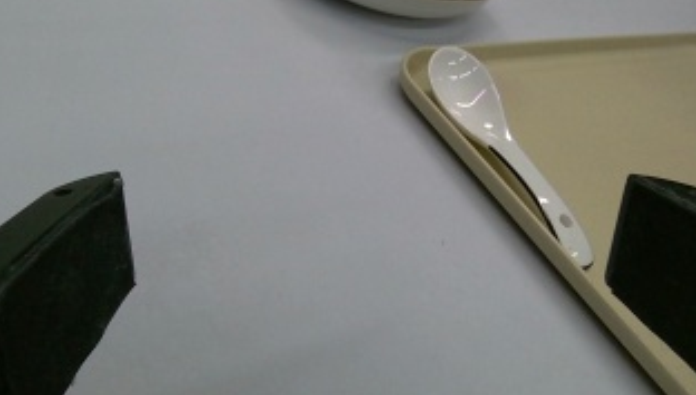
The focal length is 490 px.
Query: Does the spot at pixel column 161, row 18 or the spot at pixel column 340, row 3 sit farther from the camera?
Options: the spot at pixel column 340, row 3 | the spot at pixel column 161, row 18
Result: the spot at pixel column 340, row 3
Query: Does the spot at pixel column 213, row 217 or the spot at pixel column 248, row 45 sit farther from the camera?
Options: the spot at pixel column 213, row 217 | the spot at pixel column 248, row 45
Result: the spot at pixel column 248, row 45
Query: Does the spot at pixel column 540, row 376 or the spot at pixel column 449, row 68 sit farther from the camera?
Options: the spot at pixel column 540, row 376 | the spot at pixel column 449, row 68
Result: the spot at pixel column 449, row 68
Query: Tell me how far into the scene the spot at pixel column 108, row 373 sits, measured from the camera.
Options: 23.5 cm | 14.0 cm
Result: 14.0 cm
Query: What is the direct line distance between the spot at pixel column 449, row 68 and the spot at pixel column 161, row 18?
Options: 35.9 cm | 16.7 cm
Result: 16.7 cm
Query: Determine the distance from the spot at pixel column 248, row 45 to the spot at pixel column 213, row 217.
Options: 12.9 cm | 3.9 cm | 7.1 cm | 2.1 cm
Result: 12.9 cm
